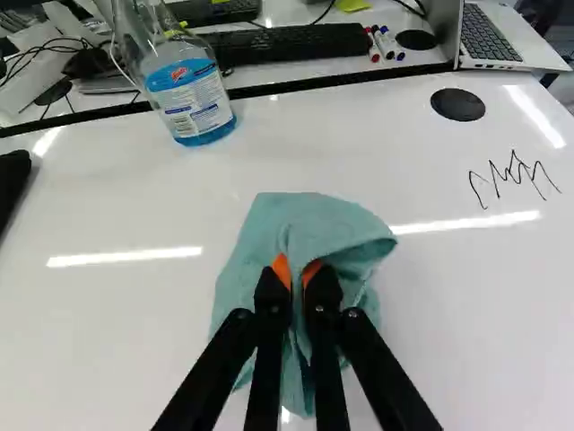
Quick one: depth of the surface at (481, 161) in mm?
314
How much distance separates the camera from the laptop located at (489, 36) in mm?
432
Which would the camera see as farther away: the surface at (441, 320) or the surface at (331, 362)?
surface at (441, 320)
